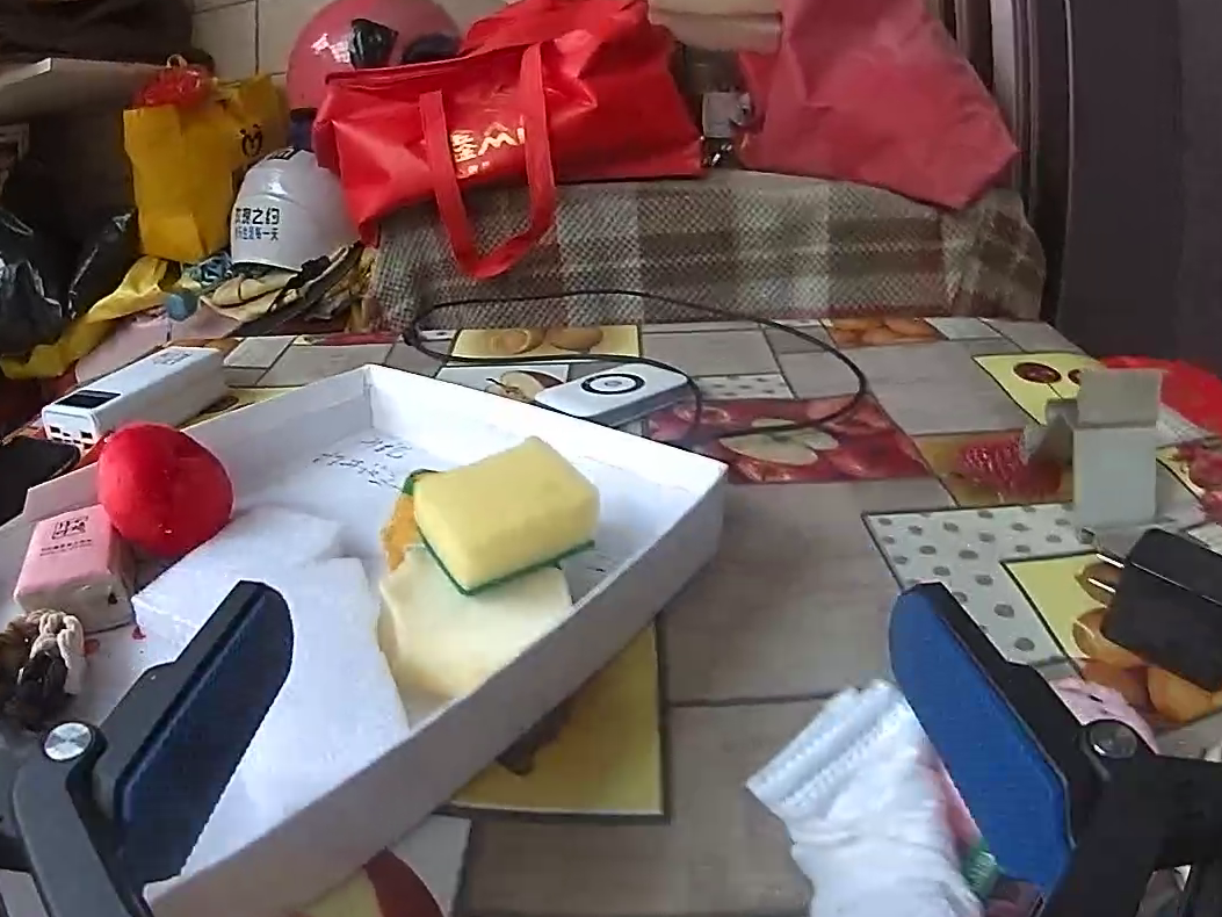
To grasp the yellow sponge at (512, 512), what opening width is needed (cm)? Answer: I'd say 6.0 cm.
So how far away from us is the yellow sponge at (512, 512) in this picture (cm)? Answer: 23.6 cm from the camera.
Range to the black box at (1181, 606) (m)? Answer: About 0.187 m from the camera.
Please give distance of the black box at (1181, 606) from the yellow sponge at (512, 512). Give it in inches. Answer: Around 9.9 in, point to point.
